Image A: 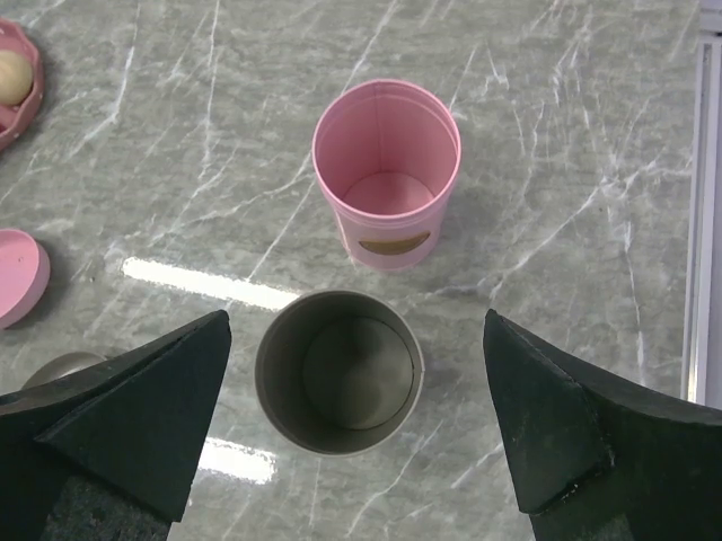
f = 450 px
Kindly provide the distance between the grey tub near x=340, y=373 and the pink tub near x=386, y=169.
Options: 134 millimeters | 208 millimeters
208 millimeters
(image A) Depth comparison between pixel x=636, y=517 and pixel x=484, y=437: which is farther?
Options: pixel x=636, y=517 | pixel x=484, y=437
pixel x=484, y=437
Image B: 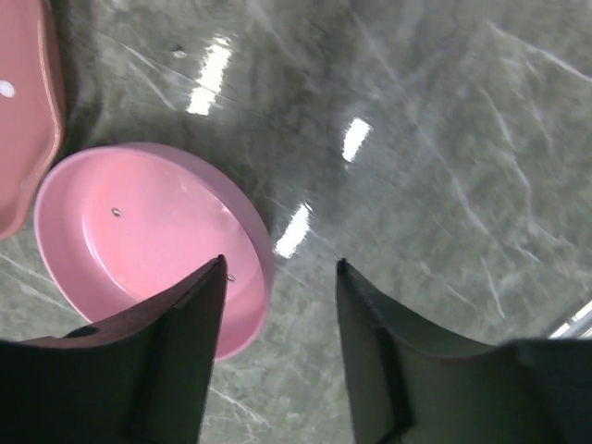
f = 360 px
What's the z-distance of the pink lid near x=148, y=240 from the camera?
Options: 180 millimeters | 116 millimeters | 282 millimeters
180 millimeters
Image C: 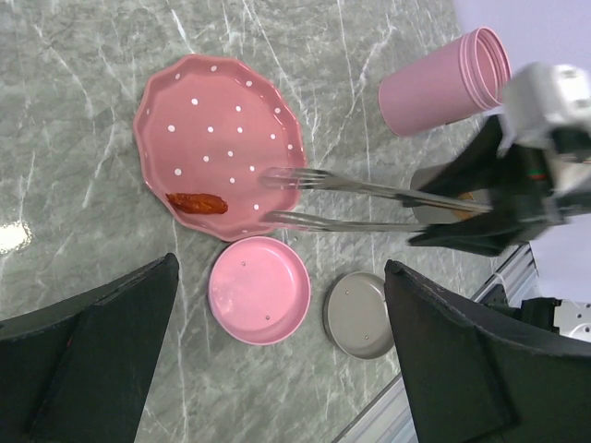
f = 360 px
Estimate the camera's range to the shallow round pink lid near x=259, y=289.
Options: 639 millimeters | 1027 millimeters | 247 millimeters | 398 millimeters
398 millimeters
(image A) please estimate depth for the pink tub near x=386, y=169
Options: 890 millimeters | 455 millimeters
455 millimeters
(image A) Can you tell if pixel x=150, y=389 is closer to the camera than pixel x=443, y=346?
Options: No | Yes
Yes
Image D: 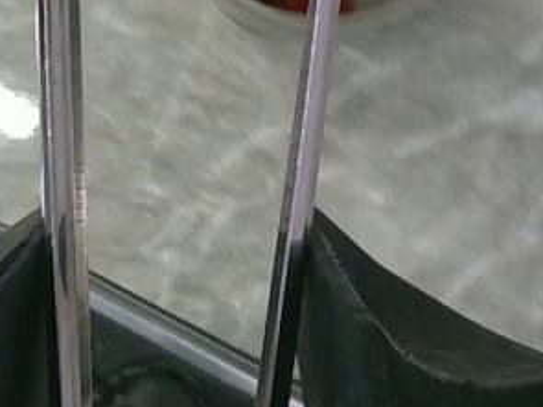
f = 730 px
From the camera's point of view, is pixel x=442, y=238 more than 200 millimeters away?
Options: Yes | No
Yes
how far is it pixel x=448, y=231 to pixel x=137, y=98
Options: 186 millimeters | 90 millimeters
186 millimeters
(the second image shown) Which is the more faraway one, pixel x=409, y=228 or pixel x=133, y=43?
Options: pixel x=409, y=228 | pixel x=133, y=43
pixel x=409, y=228
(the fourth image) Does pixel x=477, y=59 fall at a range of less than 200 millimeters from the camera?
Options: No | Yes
No
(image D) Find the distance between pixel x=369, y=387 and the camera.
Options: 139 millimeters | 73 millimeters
73 millimeters
